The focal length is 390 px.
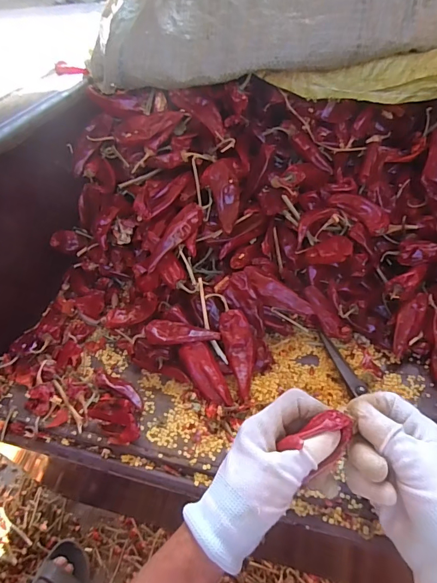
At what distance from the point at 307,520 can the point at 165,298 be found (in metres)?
0.270

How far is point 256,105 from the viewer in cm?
54.3

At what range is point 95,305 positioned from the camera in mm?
505

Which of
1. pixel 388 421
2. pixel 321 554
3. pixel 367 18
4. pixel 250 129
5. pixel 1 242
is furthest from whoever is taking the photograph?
pixel 321 554

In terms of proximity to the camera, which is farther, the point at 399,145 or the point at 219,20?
the point at 399,145

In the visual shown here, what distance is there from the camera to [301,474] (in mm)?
276

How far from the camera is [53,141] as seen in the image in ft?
1.583

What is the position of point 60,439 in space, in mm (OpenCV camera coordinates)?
(-162, 152, 399)

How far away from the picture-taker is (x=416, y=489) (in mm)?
260

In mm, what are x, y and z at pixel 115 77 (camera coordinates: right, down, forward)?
(-121, -251, 458)

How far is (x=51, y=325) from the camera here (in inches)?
18.36

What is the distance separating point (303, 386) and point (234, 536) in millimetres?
184

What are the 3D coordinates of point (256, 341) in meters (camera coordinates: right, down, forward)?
(0.044, 0.057, 0.447)

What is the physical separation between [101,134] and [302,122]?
0.868ft

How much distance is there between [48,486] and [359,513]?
0.650 m

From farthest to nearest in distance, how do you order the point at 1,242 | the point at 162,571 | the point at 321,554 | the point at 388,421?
the point at 321,554
the point at 1,242
the point at 388,421
the point at 162,571

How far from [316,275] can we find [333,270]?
0.021 m

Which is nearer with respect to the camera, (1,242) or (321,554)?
(1,242)

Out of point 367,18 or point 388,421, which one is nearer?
point 388,421

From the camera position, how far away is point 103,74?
470 millimetres

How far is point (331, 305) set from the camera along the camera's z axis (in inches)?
17.91

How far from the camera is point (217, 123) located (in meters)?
0.473

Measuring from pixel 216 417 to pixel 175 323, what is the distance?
0.114m
